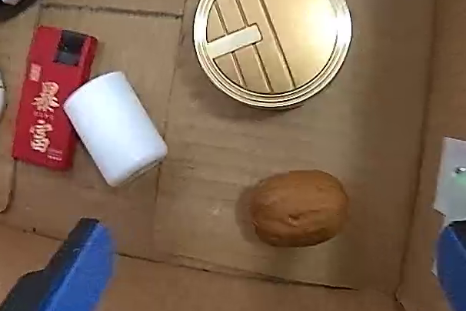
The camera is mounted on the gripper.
Question: Nudge the red pack @ (51, 98) a little rightward in the picture: are the walnut @ (299, 198) and the red pack @ (51, 98) then further apart or closer together?
[A] closer together
[B] further apart
Answer: [A]

Question: Is this statement false or true: the walnut @ (299, 198) is not to the right of the red pack @ (51, 98)?
[A] true
[B] false
Answer: [B]

Question: To crop the red pack @ (51, 98) out of the photo while keeping the walnut @ (299, 198), which edge should you trim from: top or bottom?
[A] bottom
[B] top
Answer: [B]

